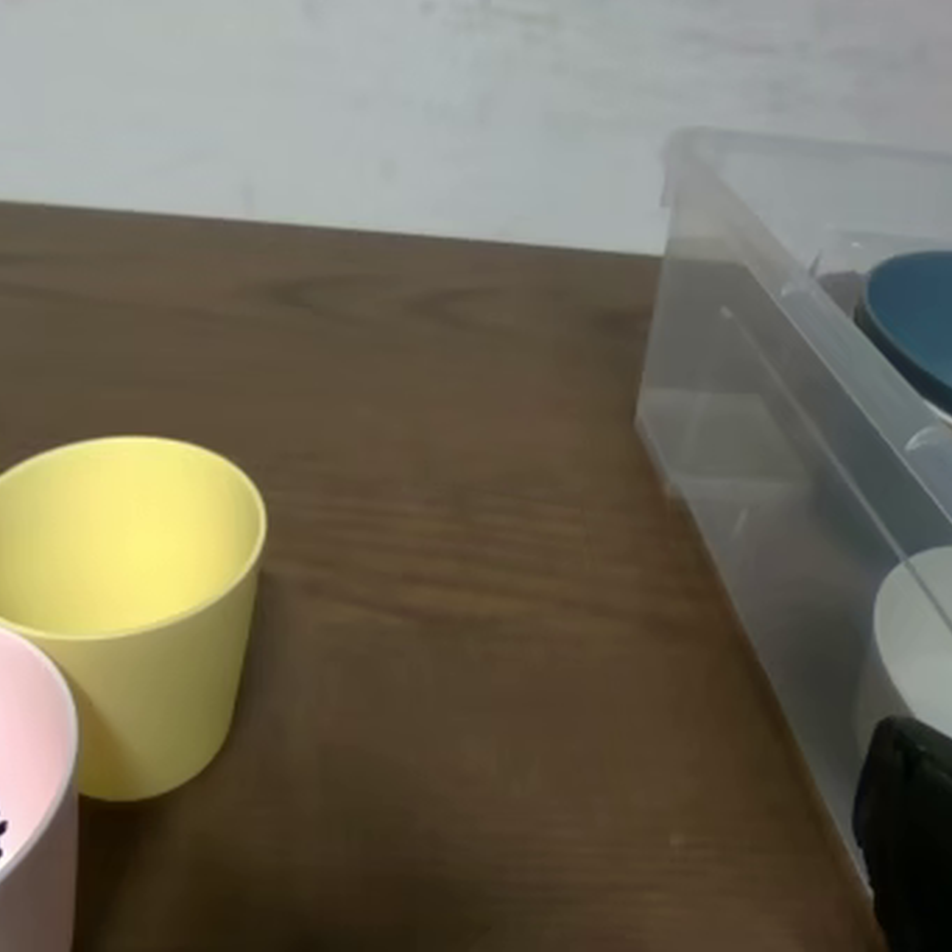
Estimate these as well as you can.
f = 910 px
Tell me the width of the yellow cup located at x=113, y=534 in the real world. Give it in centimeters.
6.4
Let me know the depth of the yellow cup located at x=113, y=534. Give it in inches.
10.8
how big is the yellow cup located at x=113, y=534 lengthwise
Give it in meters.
0.095
